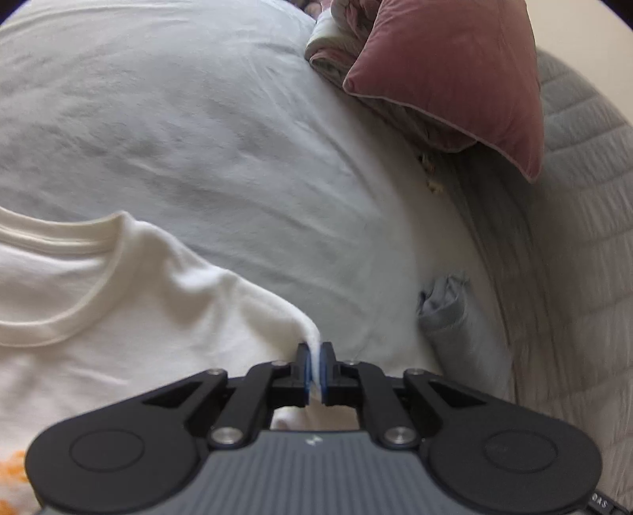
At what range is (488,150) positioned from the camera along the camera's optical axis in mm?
655

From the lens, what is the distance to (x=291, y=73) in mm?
418

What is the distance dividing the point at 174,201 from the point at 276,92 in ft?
0.86

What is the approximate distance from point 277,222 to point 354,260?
0.09 m

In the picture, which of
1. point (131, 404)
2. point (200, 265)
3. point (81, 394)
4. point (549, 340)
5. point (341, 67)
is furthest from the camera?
point (341, 67)

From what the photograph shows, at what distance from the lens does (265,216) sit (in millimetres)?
245

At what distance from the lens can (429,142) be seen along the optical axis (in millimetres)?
645

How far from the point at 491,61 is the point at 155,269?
1.859ft

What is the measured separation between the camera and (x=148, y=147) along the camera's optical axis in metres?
0.19

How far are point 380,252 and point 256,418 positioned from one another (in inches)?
11.49

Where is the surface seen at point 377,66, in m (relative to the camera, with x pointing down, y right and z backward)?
(-0.361, 0.109, -0.400)

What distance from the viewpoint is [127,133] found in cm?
18.3

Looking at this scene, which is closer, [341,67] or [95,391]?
[95,391]

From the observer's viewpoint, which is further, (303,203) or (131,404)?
(303,203)

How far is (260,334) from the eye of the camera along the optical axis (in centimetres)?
17.7

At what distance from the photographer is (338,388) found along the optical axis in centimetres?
9.8

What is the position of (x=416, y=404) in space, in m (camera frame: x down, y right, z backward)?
(0.038, 0.031, -0.080)

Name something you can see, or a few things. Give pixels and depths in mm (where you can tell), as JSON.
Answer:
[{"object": "pale bed sheet", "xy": [222, 131], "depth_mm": 254}, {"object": "grey quilted headboard", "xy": [578, 222]}, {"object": "patterned pillow", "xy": [340, 44], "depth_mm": 487}, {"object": "dusty-pink cushion", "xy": [455, 75], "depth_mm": 362}]
